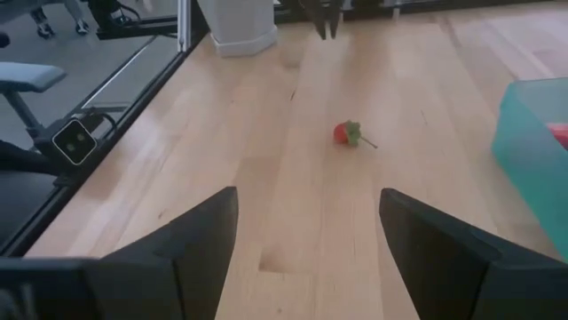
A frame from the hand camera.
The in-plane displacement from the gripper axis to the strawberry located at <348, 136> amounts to 6.0 cm to the right and 3.3 cm down.
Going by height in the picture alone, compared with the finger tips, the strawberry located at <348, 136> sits higher.
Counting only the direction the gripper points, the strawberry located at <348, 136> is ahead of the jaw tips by 21.3 cm.
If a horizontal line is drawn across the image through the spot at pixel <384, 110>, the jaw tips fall below it.
